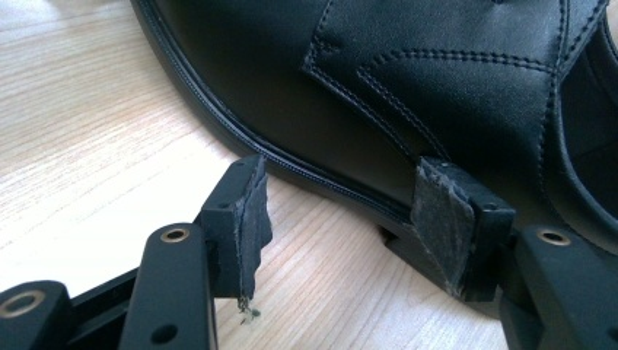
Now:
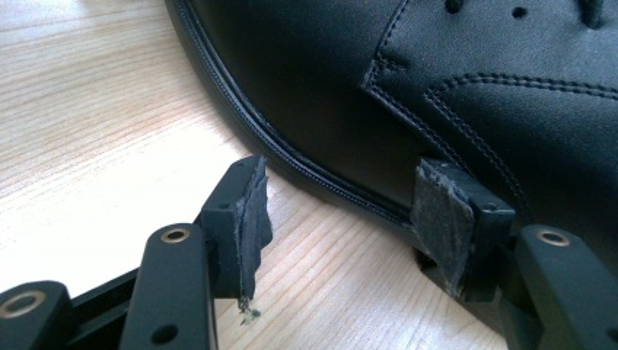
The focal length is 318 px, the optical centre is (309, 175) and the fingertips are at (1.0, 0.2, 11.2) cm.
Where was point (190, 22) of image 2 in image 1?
[153, 19]
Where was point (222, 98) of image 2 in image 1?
[186, 89]
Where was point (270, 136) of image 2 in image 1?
[231, 122]
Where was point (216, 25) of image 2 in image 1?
[176, 20]
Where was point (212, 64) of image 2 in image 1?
[175, 58]
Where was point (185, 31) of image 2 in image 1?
[149, 28]
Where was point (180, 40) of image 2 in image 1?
[146, 37]
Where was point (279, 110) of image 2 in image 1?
[236, 96]
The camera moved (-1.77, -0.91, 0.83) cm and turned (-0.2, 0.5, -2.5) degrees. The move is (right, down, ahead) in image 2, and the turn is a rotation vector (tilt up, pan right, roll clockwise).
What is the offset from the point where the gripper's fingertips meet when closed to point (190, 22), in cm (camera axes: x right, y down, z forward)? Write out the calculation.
In image 1: (153, 19)
Lens distortion: small
Without the rotation = (153, 19) rotated by (0.2, -0.5, 2.5) degrees = (156, 10)
Disparity in x = 156 - 190 = -34 px
Pixels from centre = 156 - 309 = -153 px
Depth = (focal length * move right - pixels from centre * move ahead) / disparity = (318 * (-1.77) - (-153) * 0.83) / (-34) = (-562.86 - (-126.99)) / (-34) = -435.87 / (-34) = 12.8 cm
Right of the camera = (x - centre x) * depth / focal length = (190 - 309) * 12.8 / 318 = -4.8 cm
Down from the camera = (y - centre y) * depth / focal length = (22 - 175) * 12.8 / 318 = -6.2 cm
From the fingertips = (right, down, depth) - fingertips = (-4.8, -6.2, 12.8) - (1.0, 0.2, 11.2) = (-5.8, -6.4, 1.6) cm
Between the fingers? no
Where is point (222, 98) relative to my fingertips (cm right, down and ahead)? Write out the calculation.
In image 1: (186, 89)
Lens distortion: small
Without the rotation = (186, 89) rotated by (0.2, -0.5, 2.5) degrees = (187, 82)
Disparity in x = 187 - 222 = -35 px
Pixels from centre = 187 - 309 = -122 px
Depth = (focal length * move right - pixels from centre * move ahead) / disparity = (318 * (-1.77) - (-122) * 0.83) / (-35) = (-562.86 - (-101.26)) / (-35) = -461.6 / (-35) = 13.2 cm
Right of the camera = (x - centre x) * depth / focal length = (222 - 309) * 13.2 / 318 = -3.6 cm
Down from the camera = (y - centre y) * depth / focal length = (98 - 175) * 13.2 / 318 = -3.2 cm
From the fingertips = (right, down, depth) - fingertips = (-3.6, -3.2, 13.2) - (1.0, 0.2, 11.2) = (-4.6, -3.4, 2.0) cm
Between the fingers? no
